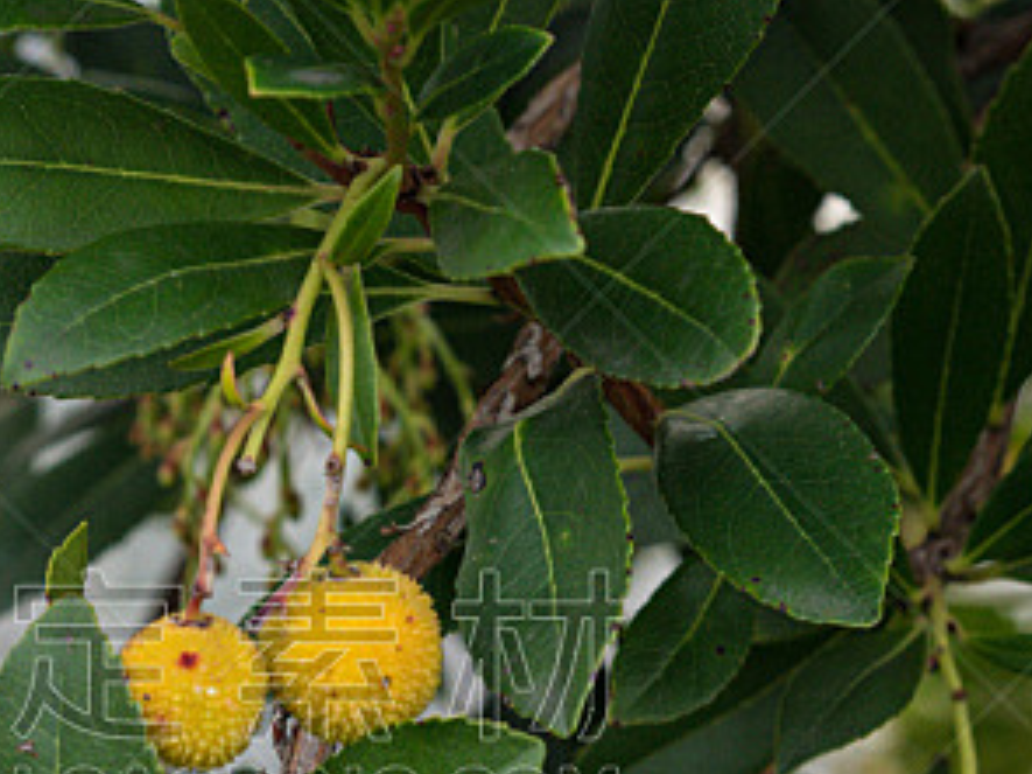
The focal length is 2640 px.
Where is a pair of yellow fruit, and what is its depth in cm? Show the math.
Position in the image: (295, 663)
Endpoints: (138, 698), (439, 632)
Apparent size = sqrt((439 - 138)**2 + (698 - 632)**2) = 308 px
Actual size ~ 3.4 cm
Distance = focal length * actual size / apparent size = 2640 * 3.4 / 308 = 29.1 cm
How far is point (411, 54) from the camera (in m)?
0.280
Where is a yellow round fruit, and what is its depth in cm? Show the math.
Position in the image: (355, 653)
Endpoints: (274, 684), (439, 618)
Apparent size = sqrt((439 - 274)**2 + (684 - 618)**2) = 178 px
Actual size ~ 1.9 cm
Distance = focal length * actual size / apparent size = 2640 * 1.9 / 178 = 28.2 cm
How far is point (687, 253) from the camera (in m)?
0.287
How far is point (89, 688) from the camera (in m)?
0.278
